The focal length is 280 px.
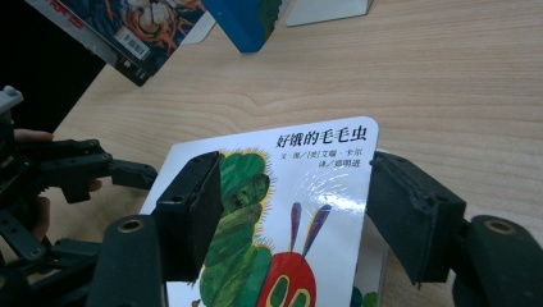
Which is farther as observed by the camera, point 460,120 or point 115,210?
point 115,210

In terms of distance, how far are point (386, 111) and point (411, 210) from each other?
0.363ft

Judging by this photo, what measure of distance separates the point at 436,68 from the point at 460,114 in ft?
0.12

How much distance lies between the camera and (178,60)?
36.6cm

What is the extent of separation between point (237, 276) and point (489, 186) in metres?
0.12

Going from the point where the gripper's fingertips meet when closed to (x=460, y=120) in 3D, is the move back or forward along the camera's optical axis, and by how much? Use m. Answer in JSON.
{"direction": "forward", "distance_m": 0.030}

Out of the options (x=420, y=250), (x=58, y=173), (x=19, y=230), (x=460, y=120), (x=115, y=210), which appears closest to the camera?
(x=420, y=250)

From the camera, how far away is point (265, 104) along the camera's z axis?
0.23m

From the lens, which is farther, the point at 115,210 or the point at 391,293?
the point at 115,210

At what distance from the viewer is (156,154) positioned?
278 mm

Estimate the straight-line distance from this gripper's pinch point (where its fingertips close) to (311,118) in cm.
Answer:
9.1

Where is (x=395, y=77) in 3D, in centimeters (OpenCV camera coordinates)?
(7.9, -4.8, 17.7)

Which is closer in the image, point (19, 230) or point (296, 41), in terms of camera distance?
point (19, 230)

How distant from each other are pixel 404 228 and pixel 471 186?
7.8 centimetres

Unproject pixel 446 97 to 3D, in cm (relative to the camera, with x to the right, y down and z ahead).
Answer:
(9.7, -3.1, 15.2)

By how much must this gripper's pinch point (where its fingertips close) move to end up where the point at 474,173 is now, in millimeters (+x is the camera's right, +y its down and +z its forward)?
(85, 3, 15)

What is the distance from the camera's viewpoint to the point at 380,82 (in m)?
0.18

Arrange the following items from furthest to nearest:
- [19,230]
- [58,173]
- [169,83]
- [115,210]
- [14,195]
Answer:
[169,83], [115,210], [58,173], [14,195], [19,230]

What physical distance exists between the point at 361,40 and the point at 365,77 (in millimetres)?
39

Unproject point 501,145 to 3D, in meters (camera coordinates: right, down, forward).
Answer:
(0.107, -0.004, 0.128)

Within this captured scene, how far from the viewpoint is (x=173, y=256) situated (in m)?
0.07

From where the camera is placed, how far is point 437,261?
6.5 cm

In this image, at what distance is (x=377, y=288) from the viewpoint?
0.12 m

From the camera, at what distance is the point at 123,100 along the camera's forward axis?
39.6 cm

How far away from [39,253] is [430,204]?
0.688 feet

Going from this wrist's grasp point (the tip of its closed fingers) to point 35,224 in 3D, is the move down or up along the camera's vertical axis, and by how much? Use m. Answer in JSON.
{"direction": "down", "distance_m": 0.048}

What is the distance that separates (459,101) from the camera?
0.484 feet
